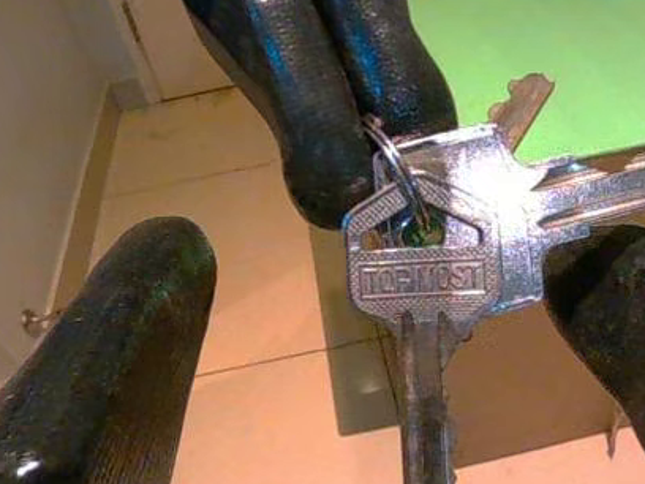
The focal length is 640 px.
What's the z-distance of the spot at 342,340 from the camera? Give it in cm.
=> Roughly 100.3 cm
Point to any keys.
=> 449,252
